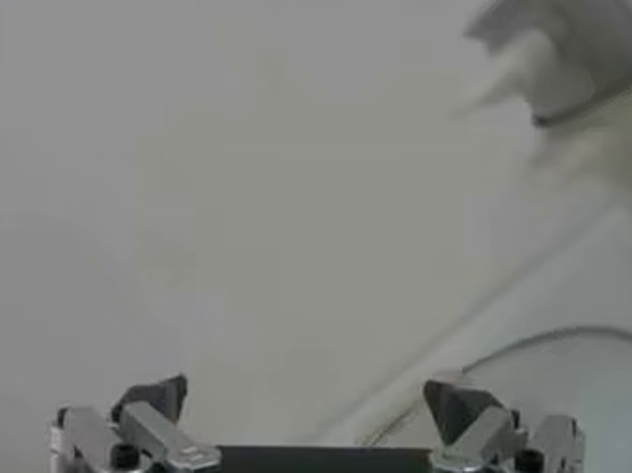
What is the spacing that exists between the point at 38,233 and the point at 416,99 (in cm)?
42.0

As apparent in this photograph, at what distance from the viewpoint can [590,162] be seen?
1.123 feet

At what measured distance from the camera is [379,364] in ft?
2.142

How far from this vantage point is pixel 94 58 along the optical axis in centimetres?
62.0

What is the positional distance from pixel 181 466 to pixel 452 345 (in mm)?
487

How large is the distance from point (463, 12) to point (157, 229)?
37.9cm

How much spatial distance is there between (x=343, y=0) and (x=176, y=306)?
0.358 meters

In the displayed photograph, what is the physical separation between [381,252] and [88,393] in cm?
35.4

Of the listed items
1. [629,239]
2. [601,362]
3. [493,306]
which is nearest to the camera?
[601,362]

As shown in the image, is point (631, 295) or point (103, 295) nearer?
point (631, 295)

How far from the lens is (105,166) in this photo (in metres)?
0.632

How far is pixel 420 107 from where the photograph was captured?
24.49 inches

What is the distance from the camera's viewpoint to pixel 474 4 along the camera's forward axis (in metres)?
0.610

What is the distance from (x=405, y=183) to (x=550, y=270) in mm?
162

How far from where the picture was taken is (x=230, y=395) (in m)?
0.661

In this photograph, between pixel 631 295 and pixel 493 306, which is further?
pixel 493 306

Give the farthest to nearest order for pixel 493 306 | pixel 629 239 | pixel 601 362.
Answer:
pixel 493 306
pixel 629 239
pixel 601 362

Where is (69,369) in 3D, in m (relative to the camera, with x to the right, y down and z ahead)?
(-0.271, 0.146, 0.660)

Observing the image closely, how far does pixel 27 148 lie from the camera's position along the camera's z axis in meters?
0.630

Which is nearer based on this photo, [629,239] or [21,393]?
[629,239]

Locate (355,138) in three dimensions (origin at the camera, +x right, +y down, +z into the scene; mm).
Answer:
(39, -99, 627)

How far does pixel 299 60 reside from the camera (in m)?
0.619

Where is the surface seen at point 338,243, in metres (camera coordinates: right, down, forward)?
(0.023, 0.007, 0.639)
